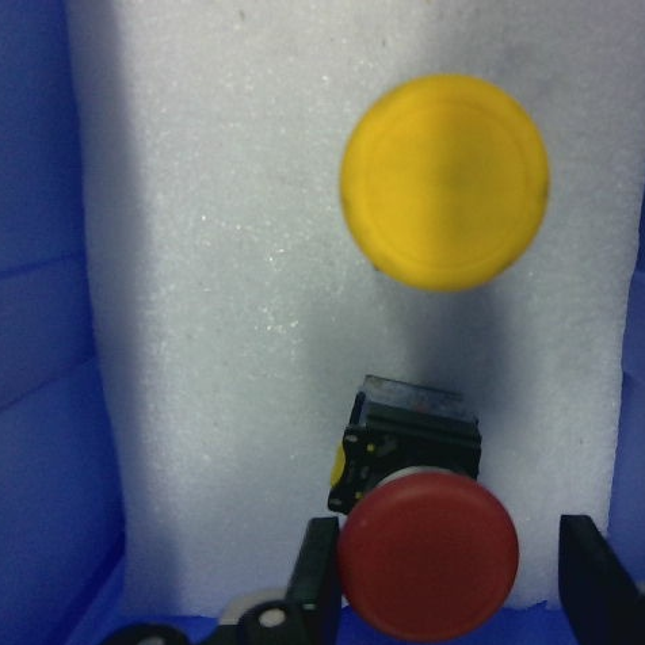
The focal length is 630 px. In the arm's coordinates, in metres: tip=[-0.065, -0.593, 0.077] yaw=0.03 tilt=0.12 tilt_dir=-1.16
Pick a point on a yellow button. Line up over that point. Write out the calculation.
Yellow button: pixel (445, 168)
Going straight down, the gripper lands at: (447, 552)
Gap right in the image ~ -0.005 m
Gap up in the image ~ 0.094 m
Image right, in the arm's axes = (cos(yaw), sin(yaw)) = (cos(0.03), sin(0.03)) = (1.000, 0.030)
Image up, in the arm's axes = (-sin(yaw), cos(yaw)) = (-0.030, 1.000)
Move = gap right * image right + gap up * image up = -0.005 * (1.000, 0.030) + 0.094 * (-0.030, 1.000) = (-0.008, 0.094) m
Target = tip + move = (-0.065, -0.593) + (-0.008, 0.094) = (-0.073, -0.499) m
Distance to move = sqrt((-0.008)**2 + 0.094**2) = 0.094 m
Lined up before moving (within 0.02 m)? 0.094 >= 0.02, so no
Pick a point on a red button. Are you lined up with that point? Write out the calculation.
Red button: pixel (427, 545)
Going straight down, the gripper lands at: (447, 552)
Gap right in the image ~ -0.007 m
Gap up in the image ~ 0.017 m
Image right, in the arm's axes = (cos(yaw), sin(yaw)) = (cos(0.03), sin(0.03)) = (1.000, 0.030)
Image up, in the arm's axes = (-sin(yaw), cos(yaw)) = (-0.030, 1.000)
Move = gap right * image right + gap up * image up = -0.007 * (1.000, 0.030) + 0.017 * (-0.030, 1.000) = (-0.008, 0.017) m
Target = tip + move = (-0.065, -0.593) + (-0.008, 0.017) = (-0.073, -0.576) m
Distance to move = sqrt((-0.008)**2 + 0.017**2) = 0.019 m
Lined up (within 0.02 m)? 0.019 < 0.02, so yes
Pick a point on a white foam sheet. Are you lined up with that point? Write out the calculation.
White foam sheet: pixel (243, 312)
Going straight down, the gripper lands at: (447, 552)
Gap right in the image ~ -0.058 m
Gap up in the image ~ 0.054 m
Image right, in the arm's axes = (cos(yaw), sin(yaw)) = (cos(0.03), sin(0.03)) = (1.000, 0.030)
Image up, in the arm's axes = (-sin(yaw), cos(yaw)) = (-0.030, 1.000)
Move = gap right * image right + gap up * image up = -0.058 * (1.000, 0.030) + 0.054 * (-0.030, 1.000) = (-0.060, 0.052) m
Target = tip + move = (-0.065, -0.593) + (-0.060, 0.052) = (-0.125, -0.541) m
Distance to move = sqrt((-0.060)**2 + 0.052**2) = 0.079 m
Lined up (within 0.02 m)? 0.079 >= 0.02, so no
